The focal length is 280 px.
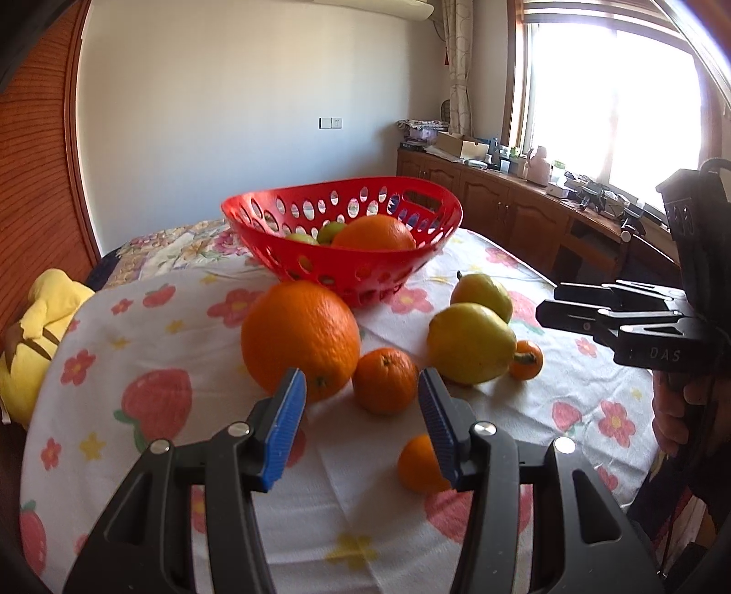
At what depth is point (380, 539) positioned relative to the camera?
0.374ft

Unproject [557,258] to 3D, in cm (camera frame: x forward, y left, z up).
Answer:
(112.2, -94.7, 22.0)

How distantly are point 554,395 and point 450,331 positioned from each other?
0.407ft

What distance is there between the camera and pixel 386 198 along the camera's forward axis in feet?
1.20

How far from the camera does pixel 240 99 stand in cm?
140.1

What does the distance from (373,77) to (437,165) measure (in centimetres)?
88.7

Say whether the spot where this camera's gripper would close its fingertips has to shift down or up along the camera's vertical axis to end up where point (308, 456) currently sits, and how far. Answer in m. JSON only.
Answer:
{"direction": "down", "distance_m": 0.062}

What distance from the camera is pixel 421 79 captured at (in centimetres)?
174.5

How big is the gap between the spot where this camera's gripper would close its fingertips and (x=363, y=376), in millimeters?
45

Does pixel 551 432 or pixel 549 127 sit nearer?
pixel 551 432

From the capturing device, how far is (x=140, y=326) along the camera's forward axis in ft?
0.78

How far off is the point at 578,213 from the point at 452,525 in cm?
133.9

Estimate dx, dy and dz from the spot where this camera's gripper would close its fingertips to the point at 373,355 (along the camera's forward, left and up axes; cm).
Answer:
(5.0, -0.7, 0.1)

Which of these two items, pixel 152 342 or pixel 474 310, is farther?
pixel 152 342

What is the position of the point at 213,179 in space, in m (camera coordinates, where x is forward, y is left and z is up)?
(1.658, 1.070, 0.886)

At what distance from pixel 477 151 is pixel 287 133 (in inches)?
51.89

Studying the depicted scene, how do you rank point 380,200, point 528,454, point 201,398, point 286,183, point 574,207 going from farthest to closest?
point 286,183
point 574,207
point 380,200
point 201,398
point 528,454

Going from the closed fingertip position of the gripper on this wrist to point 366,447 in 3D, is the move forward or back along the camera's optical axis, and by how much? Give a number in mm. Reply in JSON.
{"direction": "forward", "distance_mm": 35}

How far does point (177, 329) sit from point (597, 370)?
1.451 ft

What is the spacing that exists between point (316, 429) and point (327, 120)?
2.14 meters

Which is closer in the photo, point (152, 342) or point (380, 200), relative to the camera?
point (152, 342)

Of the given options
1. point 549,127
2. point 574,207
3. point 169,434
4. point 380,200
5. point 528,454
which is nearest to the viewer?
point 528,454

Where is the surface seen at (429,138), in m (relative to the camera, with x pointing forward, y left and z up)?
(1.806, -0.498, 1.240)

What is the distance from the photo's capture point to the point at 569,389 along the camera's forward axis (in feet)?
0.65

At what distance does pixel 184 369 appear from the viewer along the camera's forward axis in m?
0.20

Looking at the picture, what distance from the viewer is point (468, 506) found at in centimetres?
12.9

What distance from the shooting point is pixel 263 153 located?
1.71 metres
